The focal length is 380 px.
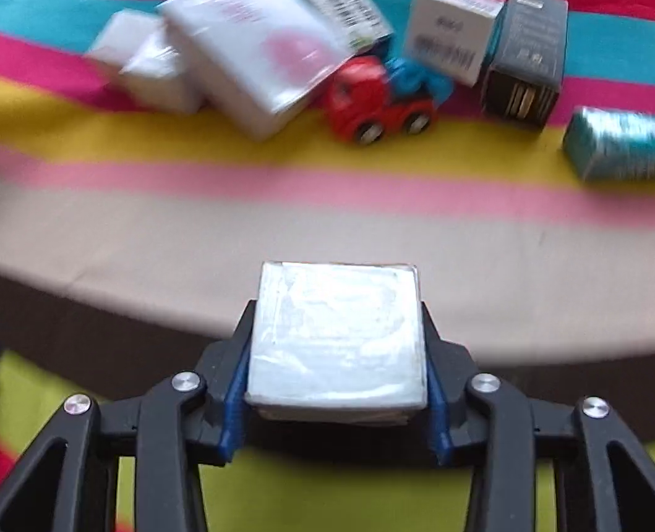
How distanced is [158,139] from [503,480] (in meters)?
0.208

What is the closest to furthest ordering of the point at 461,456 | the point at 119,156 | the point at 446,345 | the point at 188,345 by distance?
the point at 461,456, the point at 446,345, the point at 188,345, the point at 119,156

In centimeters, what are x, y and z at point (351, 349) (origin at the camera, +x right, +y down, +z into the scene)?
(0.6, 2.0, 8.9)

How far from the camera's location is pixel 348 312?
0.309 ft

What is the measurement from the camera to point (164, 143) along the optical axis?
0.594 ft

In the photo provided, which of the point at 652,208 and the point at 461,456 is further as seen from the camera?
the point at 652,208

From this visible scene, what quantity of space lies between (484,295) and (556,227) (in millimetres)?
46

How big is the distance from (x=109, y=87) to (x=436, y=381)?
252 millimetres

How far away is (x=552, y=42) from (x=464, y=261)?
12.8 centimetres

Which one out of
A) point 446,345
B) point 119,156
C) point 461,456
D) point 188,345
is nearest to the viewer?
point 461,456

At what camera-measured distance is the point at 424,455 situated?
0.108 meters

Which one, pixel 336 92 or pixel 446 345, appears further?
pixel 336 92

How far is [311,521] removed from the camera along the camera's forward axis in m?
0.101

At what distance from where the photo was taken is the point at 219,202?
0.157m

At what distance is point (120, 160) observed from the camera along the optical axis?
179mm

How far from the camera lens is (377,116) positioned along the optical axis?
6.15 inches

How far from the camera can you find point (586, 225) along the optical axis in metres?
0.132

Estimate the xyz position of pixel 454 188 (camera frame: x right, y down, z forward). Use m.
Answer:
(0.053, -0.031, 0.148)

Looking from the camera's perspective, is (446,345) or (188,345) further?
(188,345)

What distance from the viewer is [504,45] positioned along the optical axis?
0.474 ft

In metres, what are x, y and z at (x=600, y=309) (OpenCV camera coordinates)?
(0.102, 0.020, 0.115)

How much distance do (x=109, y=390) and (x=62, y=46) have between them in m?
0.245

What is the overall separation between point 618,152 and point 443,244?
97mm
